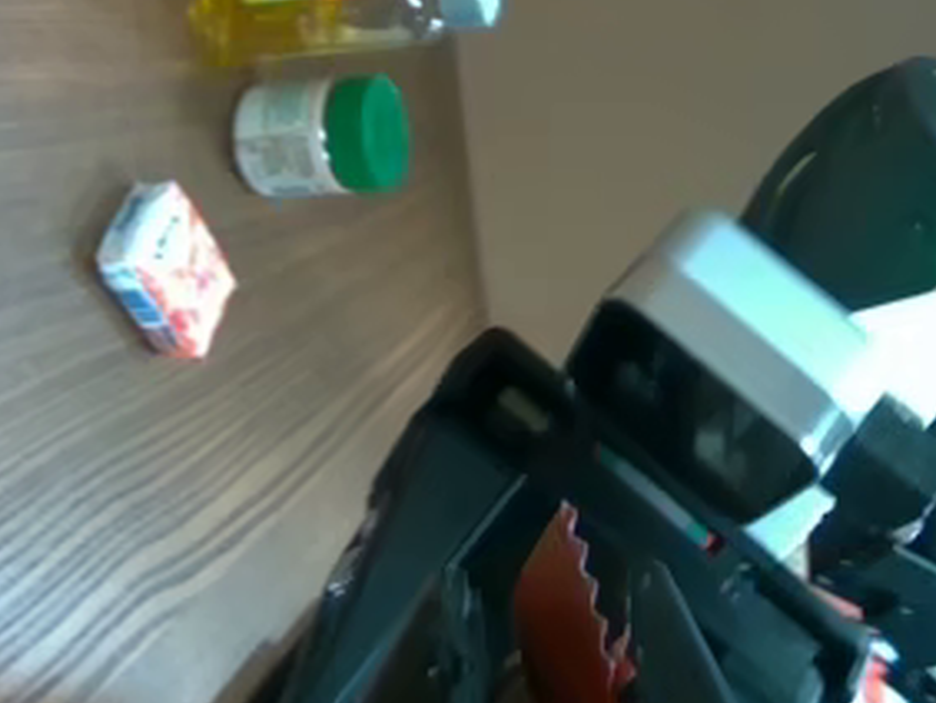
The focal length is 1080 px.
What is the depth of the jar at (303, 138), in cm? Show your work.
Real size ≈ 9.7 cm
Edges: (233, 143), (406, 132)
Size in the image = √((406 - 233)² + (143 - 132)²) = 173 px
Distance = focal length · real size / size in the image = 1080 · 9.7 / 173 = 60.6 cm
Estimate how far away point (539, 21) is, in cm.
96.2
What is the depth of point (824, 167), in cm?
24.7
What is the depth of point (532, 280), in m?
1.017
